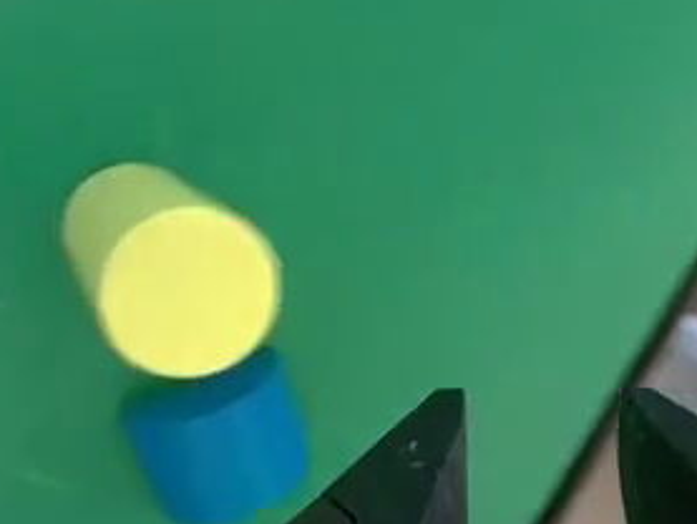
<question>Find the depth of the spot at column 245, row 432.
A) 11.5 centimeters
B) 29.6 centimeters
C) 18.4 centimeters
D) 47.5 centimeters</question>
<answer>C) 18.4 centimeters</answer>
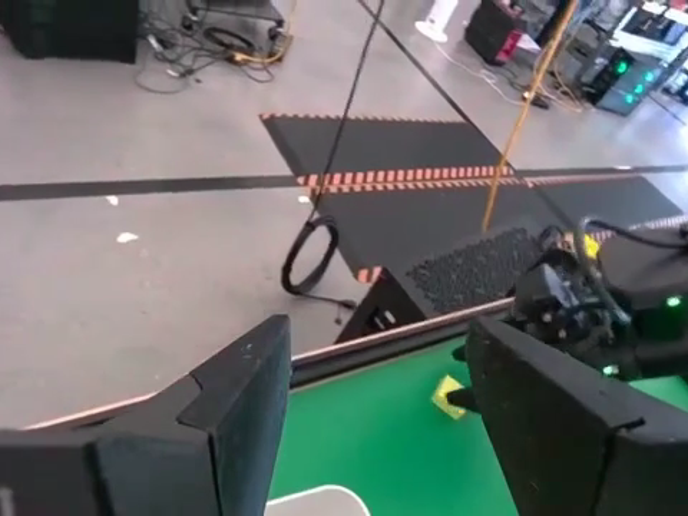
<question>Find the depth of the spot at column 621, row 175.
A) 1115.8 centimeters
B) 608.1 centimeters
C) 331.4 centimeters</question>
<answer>C) 331.4 centimeters</answer>
